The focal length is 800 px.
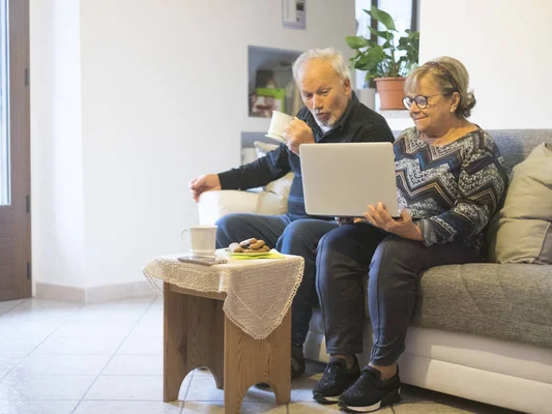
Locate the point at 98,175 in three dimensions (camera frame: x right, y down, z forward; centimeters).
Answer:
(-93, -17, 420)

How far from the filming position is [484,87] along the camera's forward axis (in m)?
3.49

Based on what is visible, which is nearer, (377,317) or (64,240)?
(377,317)

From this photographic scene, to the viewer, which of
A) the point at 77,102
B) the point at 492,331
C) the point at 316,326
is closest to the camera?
the point at 492,331

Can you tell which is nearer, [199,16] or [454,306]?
[454,306]

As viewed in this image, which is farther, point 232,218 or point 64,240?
point 64,240

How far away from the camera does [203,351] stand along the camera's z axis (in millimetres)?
2550

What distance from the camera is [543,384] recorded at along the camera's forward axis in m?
2.15

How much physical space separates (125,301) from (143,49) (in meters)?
1.36

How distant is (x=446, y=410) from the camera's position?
7.80ft

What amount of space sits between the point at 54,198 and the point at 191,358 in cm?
204

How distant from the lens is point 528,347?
2167 millimetres

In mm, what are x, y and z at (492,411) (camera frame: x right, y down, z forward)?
(646, 610, 2382)

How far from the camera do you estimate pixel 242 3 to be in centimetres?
470

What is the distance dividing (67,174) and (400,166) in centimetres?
219

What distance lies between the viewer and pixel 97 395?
100.0 inches

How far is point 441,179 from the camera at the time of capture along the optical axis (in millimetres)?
2468

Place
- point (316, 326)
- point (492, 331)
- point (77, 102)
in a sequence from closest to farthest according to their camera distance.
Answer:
point (492, 331)
point (316, 326)
point (77, 102)

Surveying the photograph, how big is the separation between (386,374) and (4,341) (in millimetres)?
1718

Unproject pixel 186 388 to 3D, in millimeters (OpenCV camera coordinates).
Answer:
(-291, 594, 2615)

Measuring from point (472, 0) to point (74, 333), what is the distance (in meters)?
2.27

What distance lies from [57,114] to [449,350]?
2.67m

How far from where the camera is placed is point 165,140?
4440 millimetres
